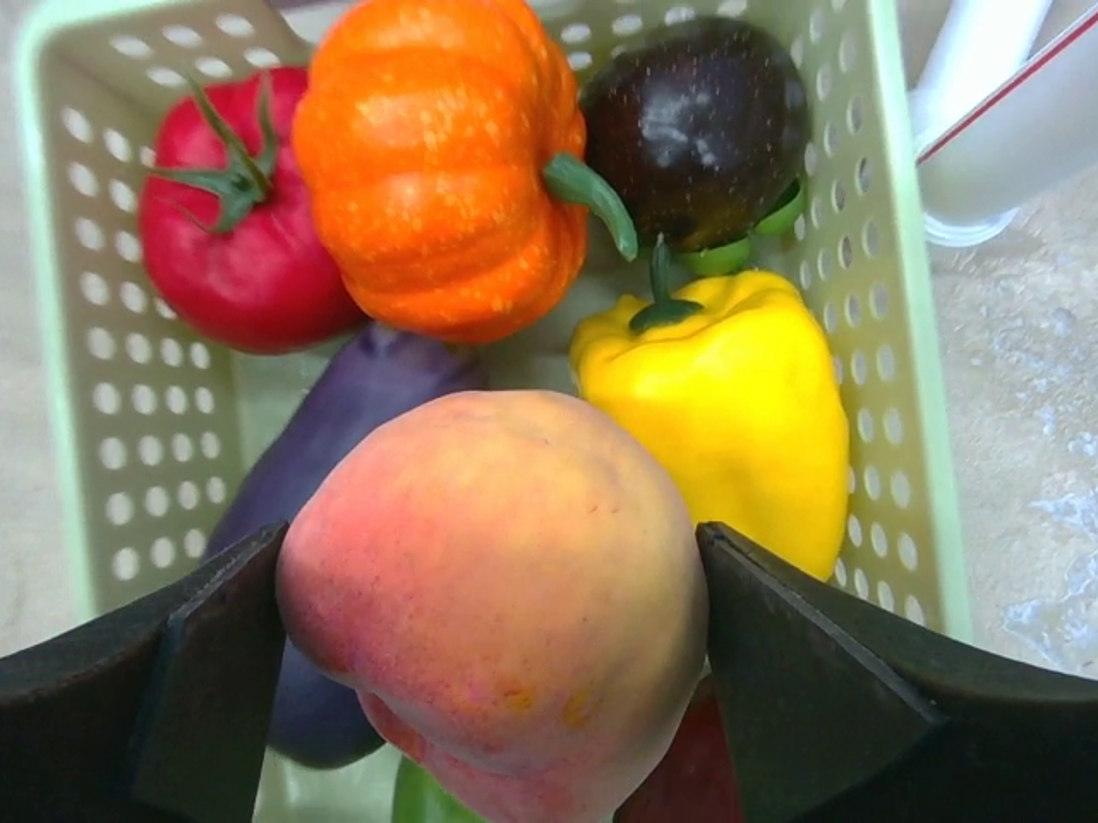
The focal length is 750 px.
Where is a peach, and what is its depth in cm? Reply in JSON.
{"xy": [489, 582], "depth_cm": 10.8}
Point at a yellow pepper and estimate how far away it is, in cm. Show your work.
Position in the image: (702, 364)
Opposite edges: (652, 302), (846, 517)
Apparent size = sqrt((846 - 652)^2 + (517 - 302)^2) = 290 px
Physical size: about 7.5 cm
Distance = focal length * physical size / apparent size = 750 * 7.5 / 290 = 19.4 cm
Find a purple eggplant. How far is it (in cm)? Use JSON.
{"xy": [393, 369], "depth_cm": 19.9}
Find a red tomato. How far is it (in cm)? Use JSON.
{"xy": [242, 270], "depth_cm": 19.4}
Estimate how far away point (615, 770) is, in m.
0.12
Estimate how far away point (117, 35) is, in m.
0.19
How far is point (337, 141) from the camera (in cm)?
15.3
